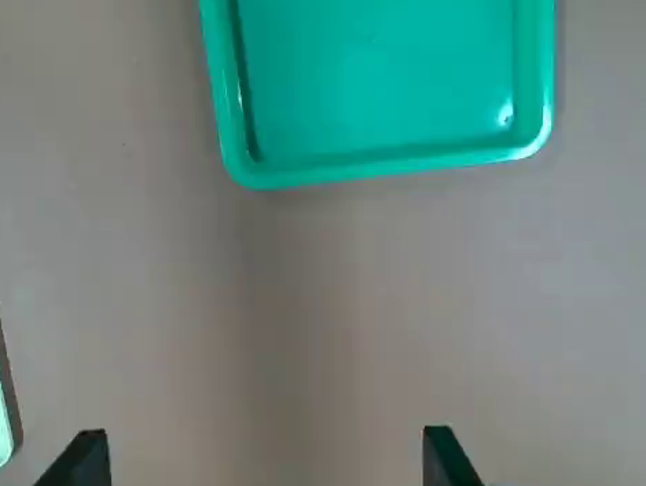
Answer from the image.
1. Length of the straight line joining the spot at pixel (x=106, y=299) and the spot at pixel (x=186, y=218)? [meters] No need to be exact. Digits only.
0.13
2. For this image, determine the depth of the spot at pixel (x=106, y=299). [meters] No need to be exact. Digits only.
0.58
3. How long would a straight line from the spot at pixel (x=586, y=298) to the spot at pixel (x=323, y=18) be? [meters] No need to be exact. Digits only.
0.42
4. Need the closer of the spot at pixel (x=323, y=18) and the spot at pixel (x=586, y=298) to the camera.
spot at pixel (x=323, y=18)
